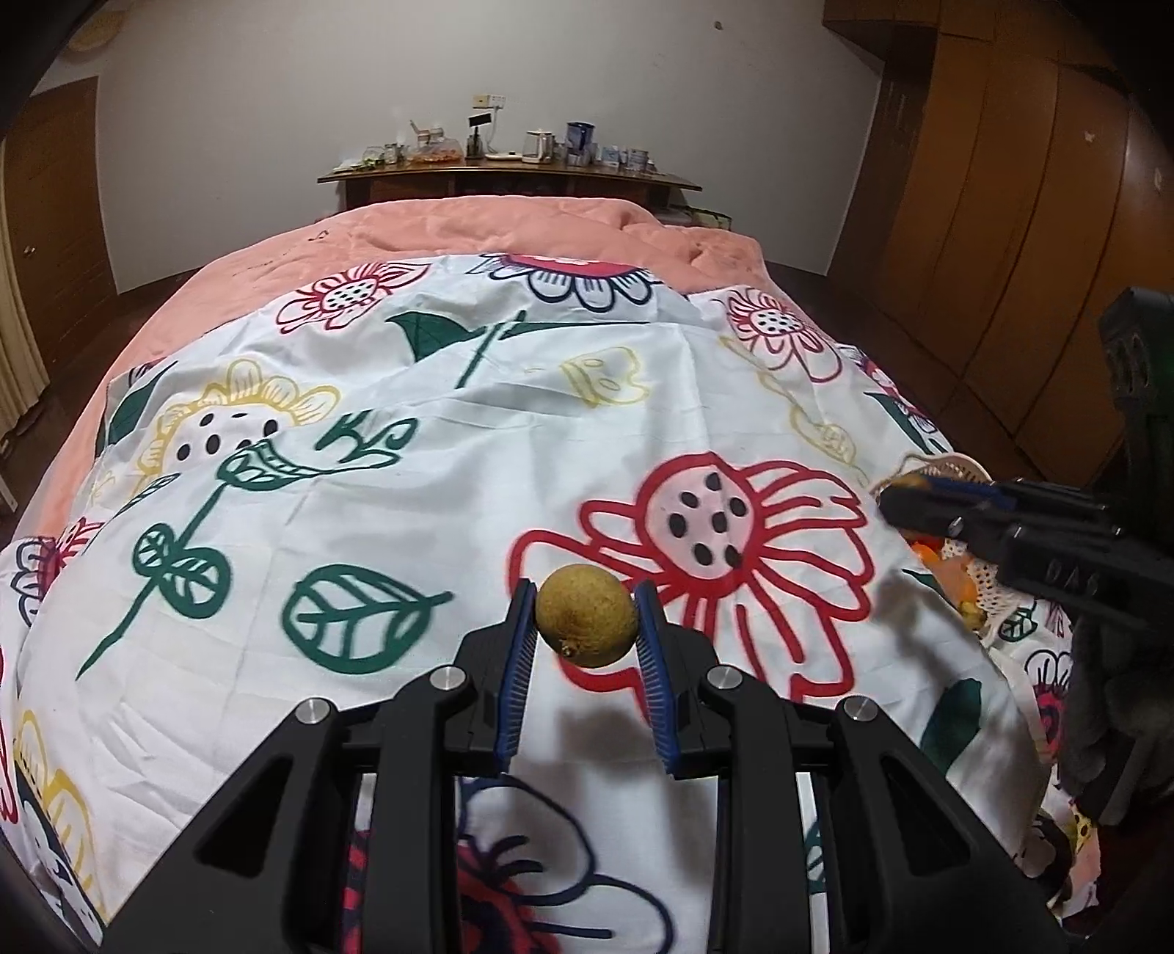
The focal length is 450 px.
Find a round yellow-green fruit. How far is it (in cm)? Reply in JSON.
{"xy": [585, 610], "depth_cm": 10.7}
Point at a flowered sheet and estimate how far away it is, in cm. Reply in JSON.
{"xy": [323, 492], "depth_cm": 17.2}
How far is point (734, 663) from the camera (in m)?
0.173
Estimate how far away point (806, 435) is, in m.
0.277
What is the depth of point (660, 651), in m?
0.088
